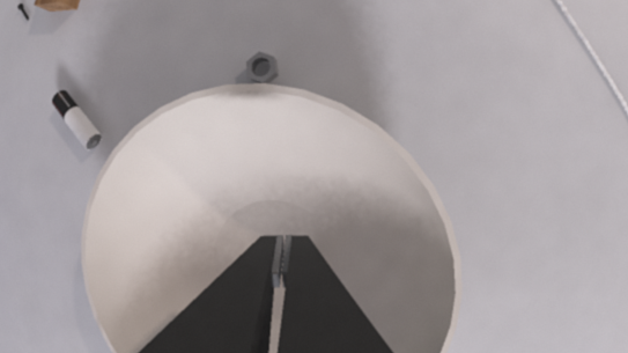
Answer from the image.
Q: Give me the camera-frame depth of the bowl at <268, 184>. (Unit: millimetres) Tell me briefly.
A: Approximately 195 millimeters.
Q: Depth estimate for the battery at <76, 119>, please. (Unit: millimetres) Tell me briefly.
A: Maybe 198 millimeters.
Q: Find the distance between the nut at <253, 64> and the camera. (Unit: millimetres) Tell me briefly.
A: Roughly 191 millimeters from the viewpoint.
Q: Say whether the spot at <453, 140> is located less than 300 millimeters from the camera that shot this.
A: Yes
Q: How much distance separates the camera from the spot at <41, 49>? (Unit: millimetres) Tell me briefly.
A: It's about 212 millimeters away.
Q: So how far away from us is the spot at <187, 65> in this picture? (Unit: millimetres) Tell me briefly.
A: About 201 millimeters from the camera.
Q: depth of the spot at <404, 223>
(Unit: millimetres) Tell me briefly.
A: That's 167 millimeters.
